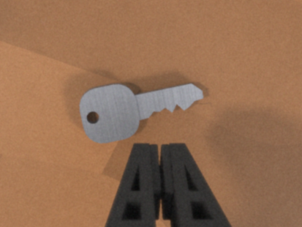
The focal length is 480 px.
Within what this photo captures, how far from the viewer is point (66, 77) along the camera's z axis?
15.2 cm

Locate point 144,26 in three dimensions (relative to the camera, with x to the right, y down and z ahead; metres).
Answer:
(-0.002, -0.027, 0.152)

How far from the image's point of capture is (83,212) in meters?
0.162

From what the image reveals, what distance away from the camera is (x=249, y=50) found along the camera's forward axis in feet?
0.519

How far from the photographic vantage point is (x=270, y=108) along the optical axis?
163 millimetres

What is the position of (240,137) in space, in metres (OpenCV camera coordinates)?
(0.030, 0.008, 0.164)

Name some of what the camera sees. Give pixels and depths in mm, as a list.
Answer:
- key (129,108): 153 mm

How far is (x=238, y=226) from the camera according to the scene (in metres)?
0.170

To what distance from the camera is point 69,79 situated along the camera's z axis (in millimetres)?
153

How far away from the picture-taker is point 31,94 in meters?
0.152

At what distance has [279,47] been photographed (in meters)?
0.159
